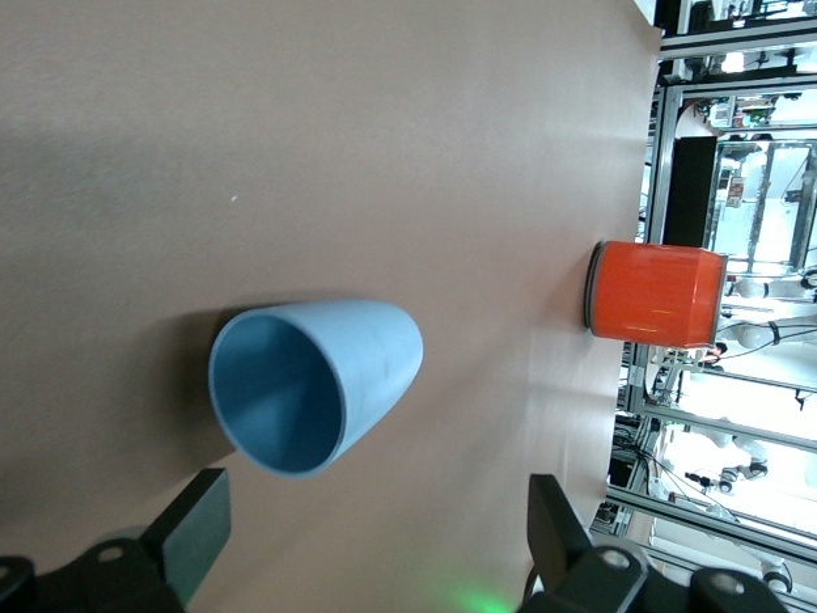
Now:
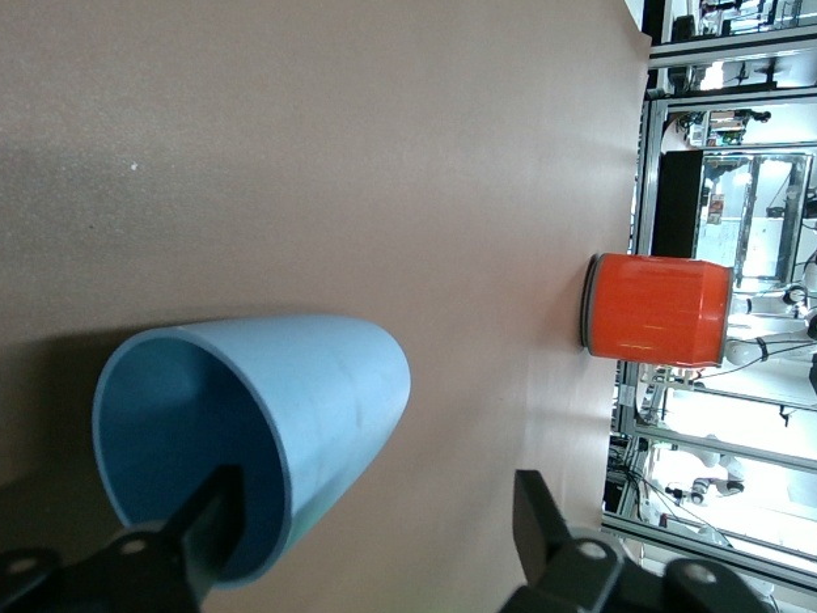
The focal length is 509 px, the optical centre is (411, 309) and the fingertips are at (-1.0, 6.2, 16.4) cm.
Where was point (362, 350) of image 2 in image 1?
[387, 326]
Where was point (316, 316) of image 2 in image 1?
[355, 300]
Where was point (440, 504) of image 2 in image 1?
[448, 458]
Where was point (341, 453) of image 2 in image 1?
[372, 396]
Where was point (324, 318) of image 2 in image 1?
[360, 302]
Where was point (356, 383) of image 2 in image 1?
[386, 348]
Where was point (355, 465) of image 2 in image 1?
[381, 406]
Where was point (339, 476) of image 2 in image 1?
[371, 411]
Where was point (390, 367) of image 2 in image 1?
[409, 338]
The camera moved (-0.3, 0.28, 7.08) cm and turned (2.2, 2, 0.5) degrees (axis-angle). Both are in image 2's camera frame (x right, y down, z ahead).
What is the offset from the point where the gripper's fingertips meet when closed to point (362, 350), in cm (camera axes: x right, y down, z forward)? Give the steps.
In image 1: (387, 326)
Lens distortion: small
Corrected for the turn = (387, 326) rotated by (-2.2, -2, -0.5) degrees = (369, 346)
Parallax in x = 369 - 362 = 7 px, too small to triangulate
Depth by eye ≈ 19.3 cm
Right of the camera = (x - centre x) × depth / focal length = (362 - 411) × 19.3 / 509 = -1.9 cm
Down from the camera = (y - centre y) × depth / focal length = (350 - 309) × 19.3 / 509 = 1.6 cm
From the fingertips = (right, down, depth) - fingertips = (-1.9, 1.6, 19.3) - (-1.0, 6.2, 16.4) = (-0.9, -4.6, 2.9) cm
Would the fingertips close on that exact spot? no
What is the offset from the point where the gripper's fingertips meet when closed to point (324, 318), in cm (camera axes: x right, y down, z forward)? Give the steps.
In image 1: (360, 302)
Lens distortion: small, but the parallax is too slight for a reliable depth
Depth by eye ≈ 20.3 cm
Right of the camera = (x - centre x) × depth / focal length = (324 - 411) × 20.3 / 509 = -3.5 cm
Down from the camera = (y - centre y) × depth / focal length = (318 - 309) × 20.3 / 509 = 0.4 cm
From the fingertips = (right, down, depth) - fingertips = (-3.5, 0.4, 20.3) - (-1.0, 6.2, 16.4) = (-2.5, -5.8, 3.9) cm
Would the fingertips close on that exact spot? no
